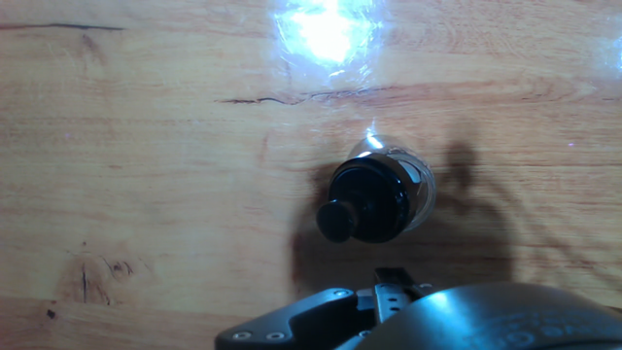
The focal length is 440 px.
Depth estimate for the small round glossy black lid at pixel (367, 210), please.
29.3 cm.
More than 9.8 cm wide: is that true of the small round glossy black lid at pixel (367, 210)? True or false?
False.
